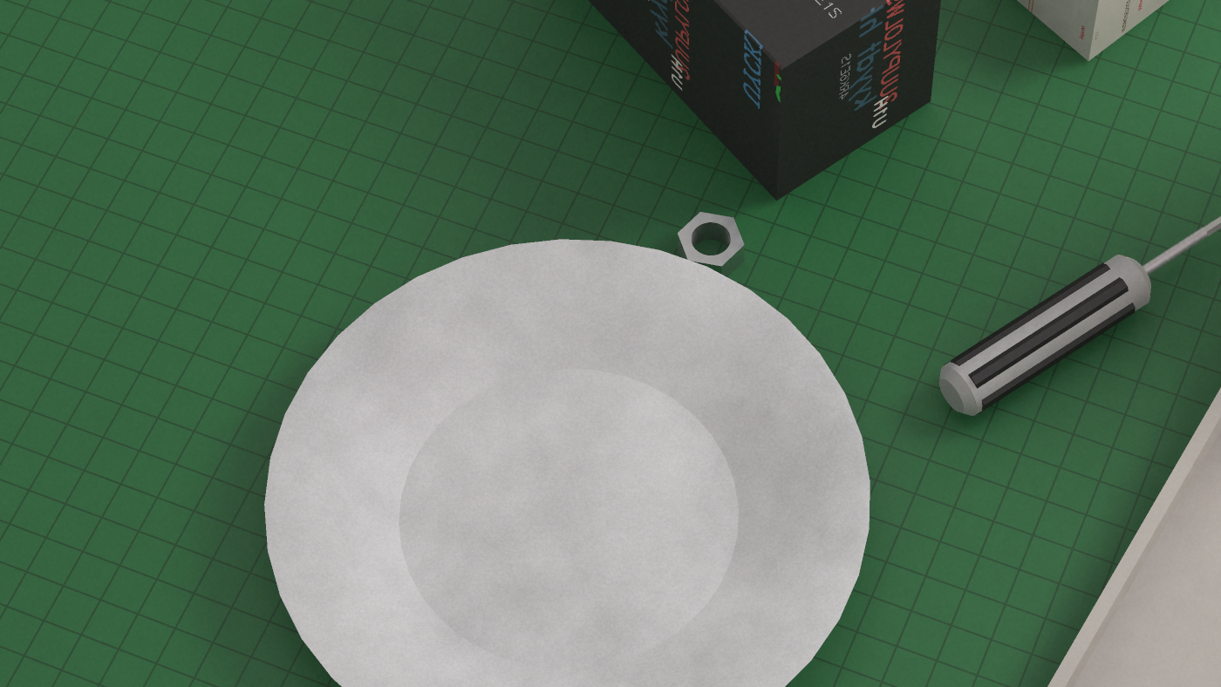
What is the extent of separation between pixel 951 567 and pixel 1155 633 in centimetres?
6.5

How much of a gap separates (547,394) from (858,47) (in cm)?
14.8

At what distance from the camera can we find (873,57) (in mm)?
1062

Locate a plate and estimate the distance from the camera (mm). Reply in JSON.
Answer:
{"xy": [568, 480], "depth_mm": 1036}

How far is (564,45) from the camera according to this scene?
112.8cm

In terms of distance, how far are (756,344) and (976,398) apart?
0.234 feet

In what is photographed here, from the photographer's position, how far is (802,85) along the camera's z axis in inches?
41.17

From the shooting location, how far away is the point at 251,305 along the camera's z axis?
1077mm

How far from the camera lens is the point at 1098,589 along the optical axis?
101.6 cm

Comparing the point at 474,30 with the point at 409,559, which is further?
the point at 474,30

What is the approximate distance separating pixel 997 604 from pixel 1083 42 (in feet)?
0.691

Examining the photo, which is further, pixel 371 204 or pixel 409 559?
pixel 371 204

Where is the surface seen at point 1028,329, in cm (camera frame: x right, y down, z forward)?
(13.2, -0.5, 104.3)

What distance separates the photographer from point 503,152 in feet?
3.629

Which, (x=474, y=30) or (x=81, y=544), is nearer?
(x=81, y=544)

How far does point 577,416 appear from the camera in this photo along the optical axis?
1048mm

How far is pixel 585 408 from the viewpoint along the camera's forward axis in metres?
1.049

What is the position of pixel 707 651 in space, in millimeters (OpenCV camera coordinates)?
(29, 93, 998)

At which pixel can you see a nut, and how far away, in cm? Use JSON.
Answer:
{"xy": [712, 231], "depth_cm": 108.2}
